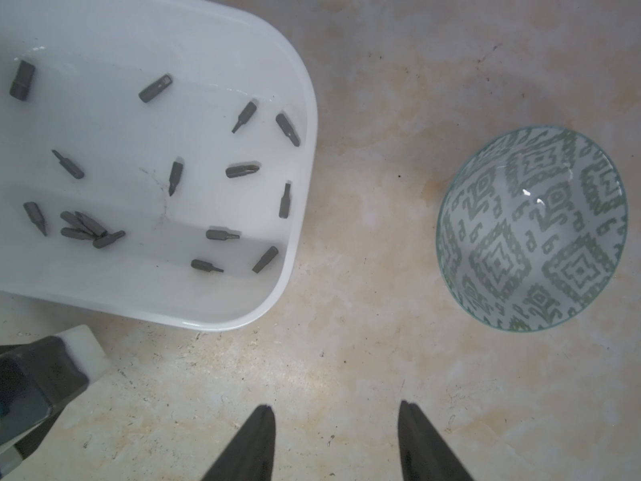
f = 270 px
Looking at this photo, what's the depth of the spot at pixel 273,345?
Looking through the camera, the spot at pixel 273,345 is about 0.23m away.
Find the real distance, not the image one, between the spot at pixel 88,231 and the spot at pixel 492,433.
The actual distance between the spot at pixel 88,231 and the spot at pixel 492,433 is close to 0.38m.
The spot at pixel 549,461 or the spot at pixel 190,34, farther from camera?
In this photo, of the spot at pixel 549,461 and the spot at pixel 190,34, the more distant one is the spot at pixel 549,461.
